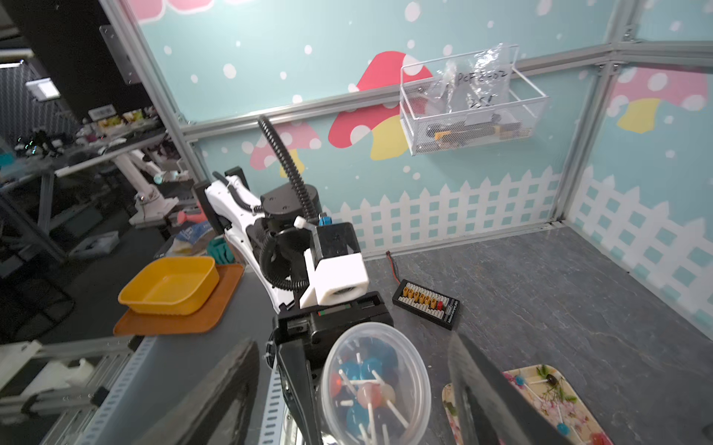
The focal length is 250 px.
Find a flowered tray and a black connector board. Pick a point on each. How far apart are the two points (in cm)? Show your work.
Flowered tray: pixel (540, 383), depth ≈ 44.0 cm
Black connector board: pixel (439, 308), depth ≈ 57.1 cm
Gap in the image plane ≈ 15.4 cm
Depth gap = 57.1 − 44.0 = 13.1 cm
Total distance = √(gap in the image plane² + depth gap²) = √(15.4² + 13.1²) = 20.2 cm
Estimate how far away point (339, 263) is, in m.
0.170
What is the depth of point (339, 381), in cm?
11.8
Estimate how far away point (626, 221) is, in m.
0.614
